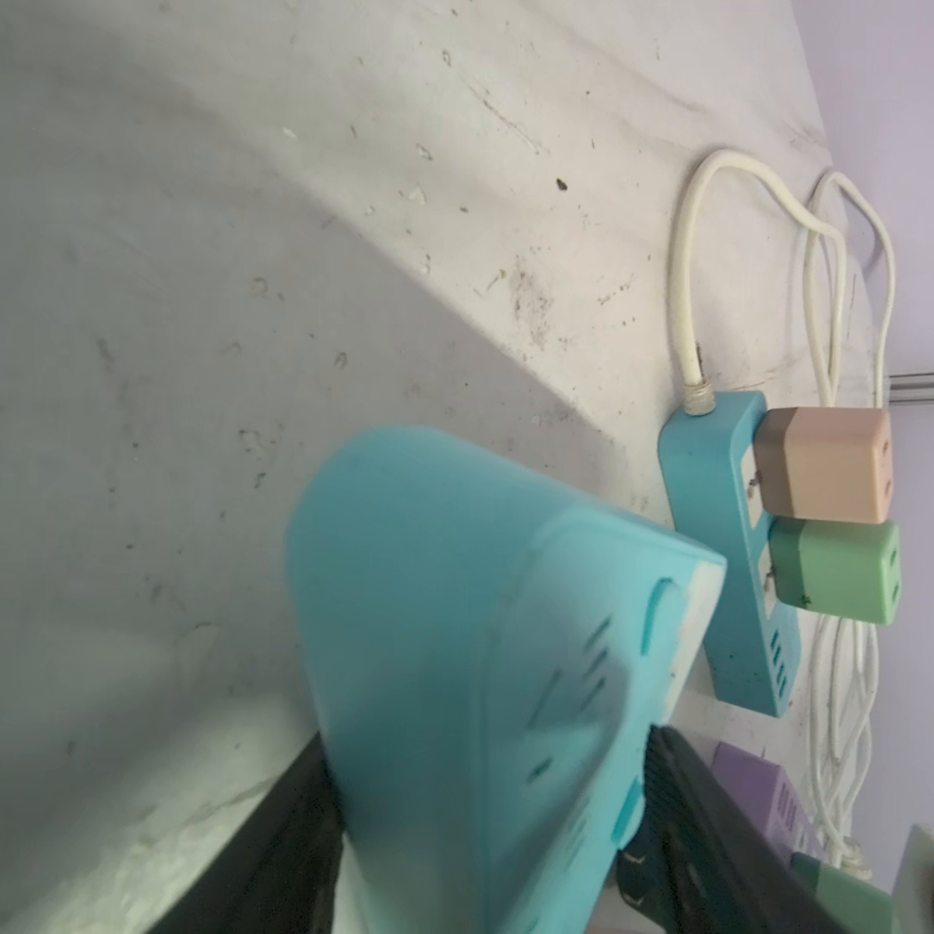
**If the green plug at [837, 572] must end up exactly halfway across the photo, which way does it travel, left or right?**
left

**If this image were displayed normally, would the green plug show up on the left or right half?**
right

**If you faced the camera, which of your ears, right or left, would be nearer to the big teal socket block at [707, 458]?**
left

